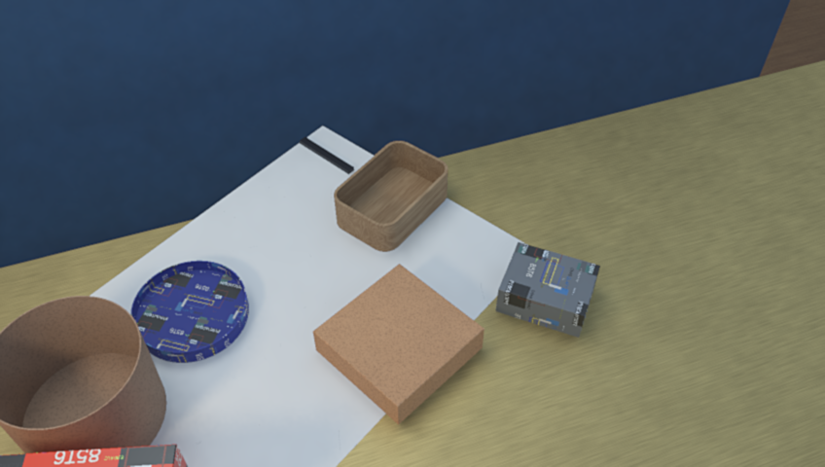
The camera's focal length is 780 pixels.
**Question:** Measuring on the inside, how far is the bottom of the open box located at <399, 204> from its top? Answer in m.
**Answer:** 0.04

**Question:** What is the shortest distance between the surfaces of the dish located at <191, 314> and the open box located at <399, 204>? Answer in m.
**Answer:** 0.14

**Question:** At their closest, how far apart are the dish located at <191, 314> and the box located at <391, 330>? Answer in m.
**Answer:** 0.09

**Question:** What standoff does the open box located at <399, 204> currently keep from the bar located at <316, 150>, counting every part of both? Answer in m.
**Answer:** 0.04

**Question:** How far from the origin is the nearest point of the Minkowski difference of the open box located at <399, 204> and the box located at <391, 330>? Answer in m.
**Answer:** 0.05

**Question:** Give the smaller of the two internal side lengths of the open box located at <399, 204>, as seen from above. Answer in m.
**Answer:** 0.08

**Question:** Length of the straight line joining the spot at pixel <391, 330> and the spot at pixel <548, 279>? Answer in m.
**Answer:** 0.18

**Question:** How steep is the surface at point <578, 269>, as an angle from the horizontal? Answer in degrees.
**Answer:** 0

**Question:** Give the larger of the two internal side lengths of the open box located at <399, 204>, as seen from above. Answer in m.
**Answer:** 0.13

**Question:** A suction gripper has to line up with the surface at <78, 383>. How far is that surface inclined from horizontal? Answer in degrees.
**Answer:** 0

